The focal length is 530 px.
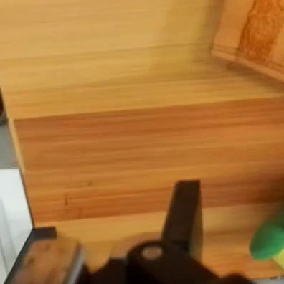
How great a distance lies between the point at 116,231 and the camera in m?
0.298

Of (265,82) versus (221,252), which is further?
(221,252)

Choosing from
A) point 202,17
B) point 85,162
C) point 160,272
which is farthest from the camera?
point 85,162

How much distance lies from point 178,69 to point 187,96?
14 mm

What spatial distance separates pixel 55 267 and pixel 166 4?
16.5 cm

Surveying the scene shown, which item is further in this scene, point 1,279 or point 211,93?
point 1,279

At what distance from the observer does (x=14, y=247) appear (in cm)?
31.2

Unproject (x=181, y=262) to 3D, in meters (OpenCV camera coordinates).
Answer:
(0.008, 0.025, 0.110)

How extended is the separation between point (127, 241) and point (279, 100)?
11.3cm

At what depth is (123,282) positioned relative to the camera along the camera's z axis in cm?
11.6

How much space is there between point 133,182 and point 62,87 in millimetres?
60

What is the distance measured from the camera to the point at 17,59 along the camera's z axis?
0.270 meters

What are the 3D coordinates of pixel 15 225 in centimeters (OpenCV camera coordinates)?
(-6.6, 4.5, 30.6)

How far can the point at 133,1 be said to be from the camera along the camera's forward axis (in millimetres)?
250

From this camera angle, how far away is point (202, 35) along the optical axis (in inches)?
9.89

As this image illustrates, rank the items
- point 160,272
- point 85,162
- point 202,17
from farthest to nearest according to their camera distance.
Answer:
point 85,162, point 202,17, point 160,272

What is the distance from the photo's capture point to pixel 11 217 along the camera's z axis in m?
0.304

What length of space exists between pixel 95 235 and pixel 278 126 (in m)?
0.117

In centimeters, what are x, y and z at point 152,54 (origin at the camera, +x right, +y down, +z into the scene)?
(0.5, -4.2, 25.9)

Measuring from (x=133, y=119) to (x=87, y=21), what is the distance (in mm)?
52

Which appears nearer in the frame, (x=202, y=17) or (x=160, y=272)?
(x=160, y=272)

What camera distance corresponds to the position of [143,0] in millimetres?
250

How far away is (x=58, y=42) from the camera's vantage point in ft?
0.866
